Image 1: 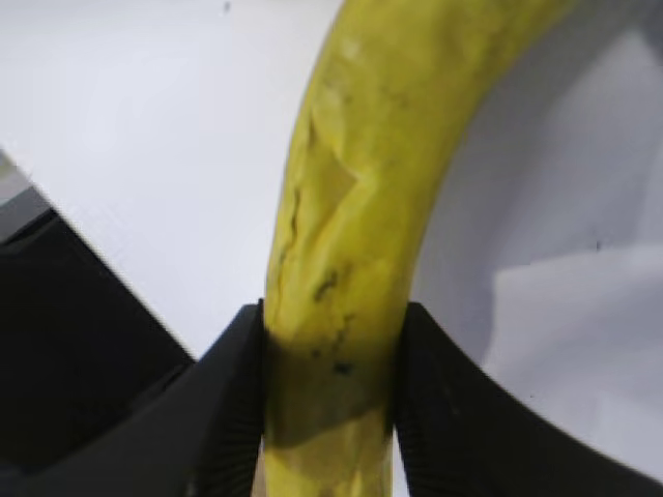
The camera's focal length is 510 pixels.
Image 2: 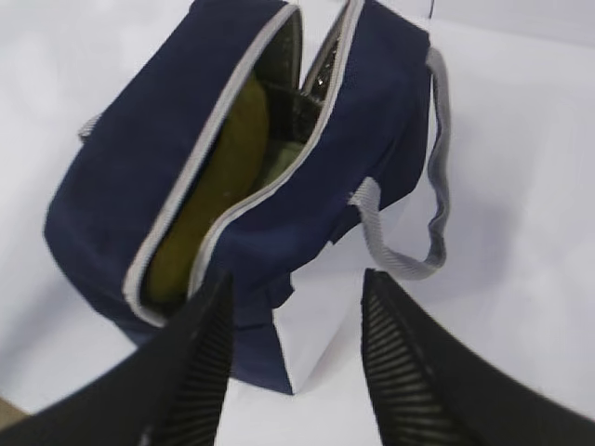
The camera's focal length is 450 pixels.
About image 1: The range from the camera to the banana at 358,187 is 3.4 inches.
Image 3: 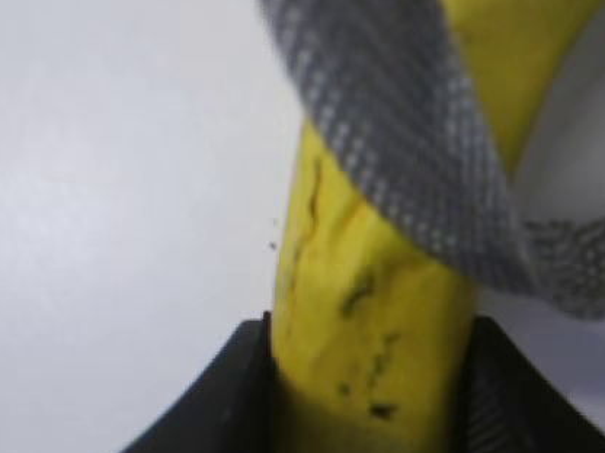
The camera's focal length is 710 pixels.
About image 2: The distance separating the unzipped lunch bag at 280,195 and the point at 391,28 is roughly 5.1 inches.
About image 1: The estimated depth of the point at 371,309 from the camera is 3.6 inches.
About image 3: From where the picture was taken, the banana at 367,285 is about 3.6 inches away.
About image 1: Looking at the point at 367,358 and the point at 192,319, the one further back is the point at 192,319.
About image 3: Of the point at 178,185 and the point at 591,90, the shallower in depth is the point at 591,90.
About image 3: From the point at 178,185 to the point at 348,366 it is 2.6 inches.
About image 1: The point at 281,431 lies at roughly 3.9 inches from the camera.
